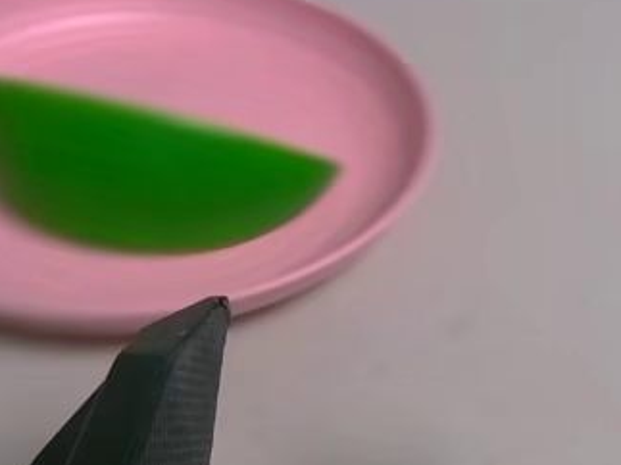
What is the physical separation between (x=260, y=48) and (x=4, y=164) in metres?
0.117

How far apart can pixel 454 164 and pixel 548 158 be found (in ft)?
0.134

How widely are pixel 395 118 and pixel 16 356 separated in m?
0.157

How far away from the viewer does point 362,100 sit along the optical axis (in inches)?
11.82

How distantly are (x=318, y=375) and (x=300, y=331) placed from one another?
0.65 inches

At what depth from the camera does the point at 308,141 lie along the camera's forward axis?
0.931 feet

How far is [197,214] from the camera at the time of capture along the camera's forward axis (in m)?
0.245

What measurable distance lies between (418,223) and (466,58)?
0.383 ft

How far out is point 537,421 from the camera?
0.212 meters

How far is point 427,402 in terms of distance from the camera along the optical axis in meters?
0.214

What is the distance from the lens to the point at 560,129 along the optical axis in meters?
0.314

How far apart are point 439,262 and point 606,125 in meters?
0.121

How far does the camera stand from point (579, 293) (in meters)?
0.249

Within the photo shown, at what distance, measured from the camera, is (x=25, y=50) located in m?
0.299

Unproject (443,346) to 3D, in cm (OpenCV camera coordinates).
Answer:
(4.1, 3.5, 22.9)

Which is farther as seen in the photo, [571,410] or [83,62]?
[83,62]

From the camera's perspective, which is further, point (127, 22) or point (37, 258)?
point (127, 22)

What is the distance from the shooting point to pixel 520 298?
0.245 m

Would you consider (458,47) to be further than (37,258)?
Yes

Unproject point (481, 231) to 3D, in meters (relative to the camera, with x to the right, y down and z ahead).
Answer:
(0.061, 0.000, 0.266)

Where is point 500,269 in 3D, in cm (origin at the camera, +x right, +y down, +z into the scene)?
(6.5, 1.3, 25.4)
